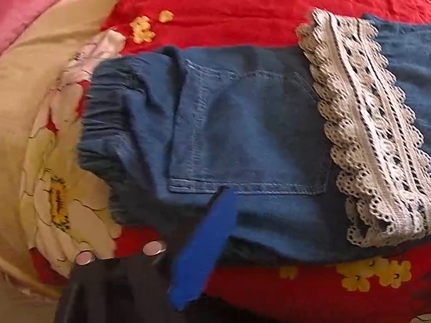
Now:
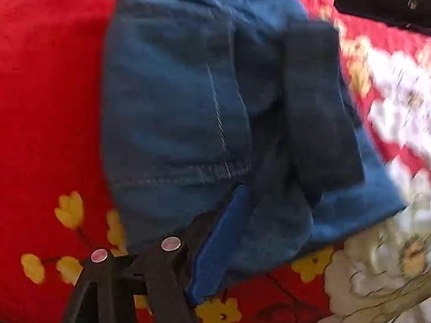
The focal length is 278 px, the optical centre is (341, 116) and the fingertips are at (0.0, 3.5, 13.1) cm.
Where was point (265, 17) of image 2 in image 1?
[422, 47]
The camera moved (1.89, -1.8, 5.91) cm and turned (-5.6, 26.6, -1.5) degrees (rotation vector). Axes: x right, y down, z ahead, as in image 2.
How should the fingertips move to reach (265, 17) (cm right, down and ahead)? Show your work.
Match in image 1: (422, 47)
Lens distortion: too large to triangulate
Depth ≈ 20.6 cm
Right of the camera ≈ -6.1 cm
Down from the camera ≈ -7.9 cm
Offset = (right, down, depth) - fingertips = (-6.1, -7.9, 20.6) - (0.0, 3.5, 13.1) = (-6.1, -11.4, 7.5) cm
Between the fingers? no
